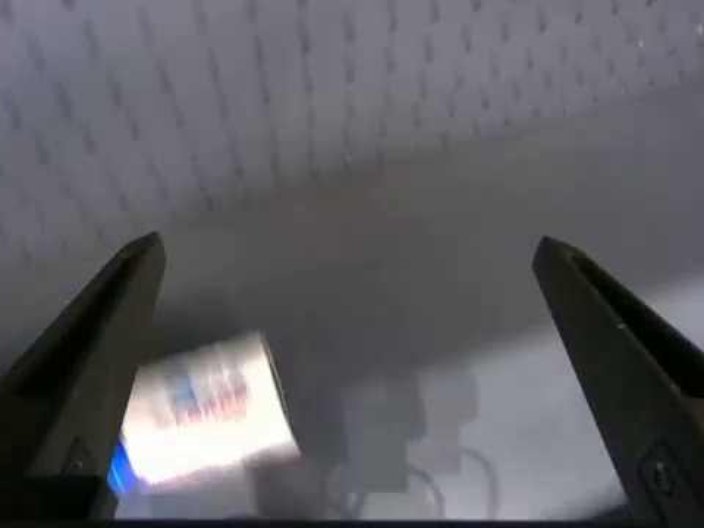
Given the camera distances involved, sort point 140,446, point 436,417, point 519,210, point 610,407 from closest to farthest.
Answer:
1. point 610,407
2. point 140,446
3. point 436,417
4. point 519,210

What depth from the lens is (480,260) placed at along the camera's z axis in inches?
12.67

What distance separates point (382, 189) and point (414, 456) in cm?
18.8

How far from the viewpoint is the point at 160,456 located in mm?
198

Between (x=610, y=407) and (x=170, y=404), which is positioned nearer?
(x=610, y=407)

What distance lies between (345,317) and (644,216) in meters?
0.217

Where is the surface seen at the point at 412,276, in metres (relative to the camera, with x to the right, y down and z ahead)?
(0.039, 0.009, 0.314)

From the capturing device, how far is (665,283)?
1.018 feet

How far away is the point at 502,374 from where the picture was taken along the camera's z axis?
27.6 cm

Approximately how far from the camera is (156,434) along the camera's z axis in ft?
0.651

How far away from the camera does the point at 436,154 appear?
379mm

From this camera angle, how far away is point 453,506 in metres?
0.235

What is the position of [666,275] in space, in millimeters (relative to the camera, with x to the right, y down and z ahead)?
(195, 7, 315)

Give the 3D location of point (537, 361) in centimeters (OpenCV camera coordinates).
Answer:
(10.5, 5.6, 28.0)

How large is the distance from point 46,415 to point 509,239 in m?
0.303

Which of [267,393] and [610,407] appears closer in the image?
[610,407]

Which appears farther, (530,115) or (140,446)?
(530,115)

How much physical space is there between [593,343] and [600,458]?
0.583ft

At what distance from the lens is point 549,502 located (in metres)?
0.236

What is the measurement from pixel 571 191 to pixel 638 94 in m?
0.132

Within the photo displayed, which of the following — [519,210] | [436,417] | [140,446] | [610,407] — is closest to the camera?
[610,407]

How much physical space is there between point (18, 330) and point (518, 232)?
33.3 cm

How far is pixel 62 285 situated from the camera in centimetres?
31.3
